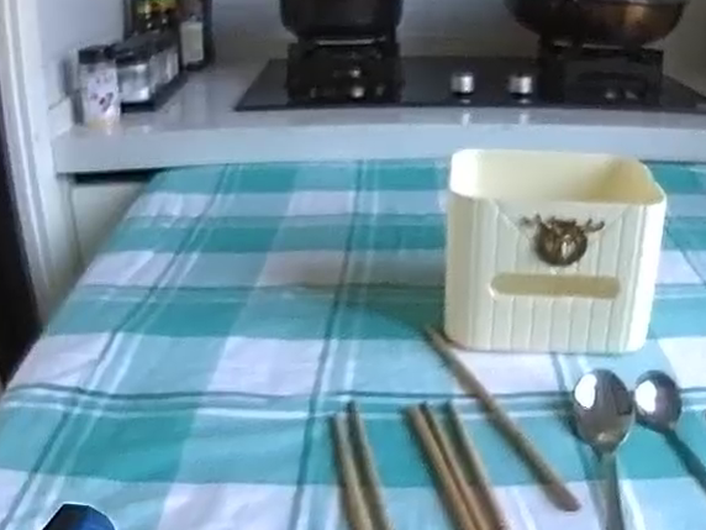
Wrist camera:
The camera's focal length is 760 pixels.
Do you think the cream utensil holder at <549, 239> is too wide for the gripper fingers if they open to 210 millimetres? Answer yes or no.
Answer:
no
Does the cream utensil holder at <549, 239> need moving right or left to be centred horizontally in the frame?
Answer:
left
